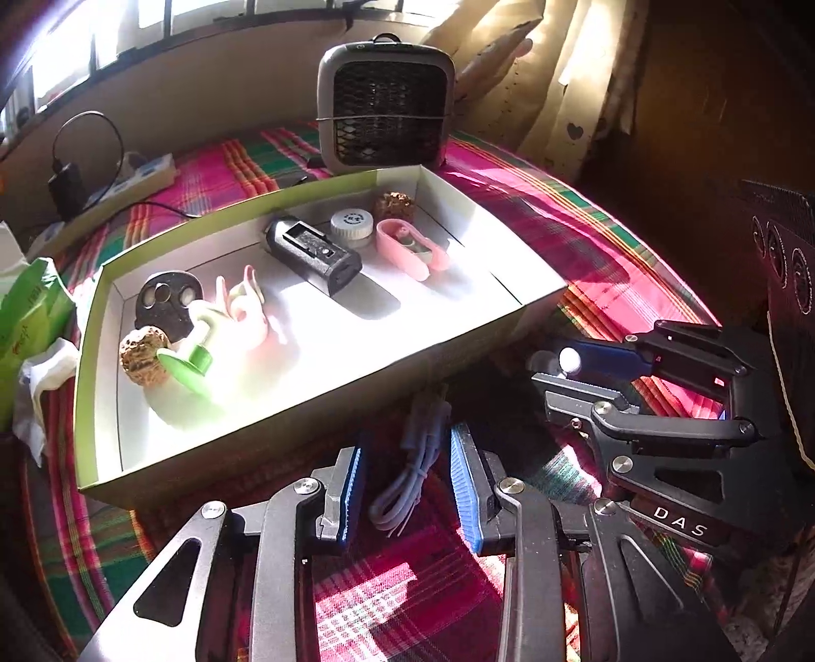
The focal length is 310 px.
Prompt: position of the pink clip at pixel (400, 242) wrt camera, x right, y down, z forward, units inches?
Response: (-0.1, -2.5, 7.3)

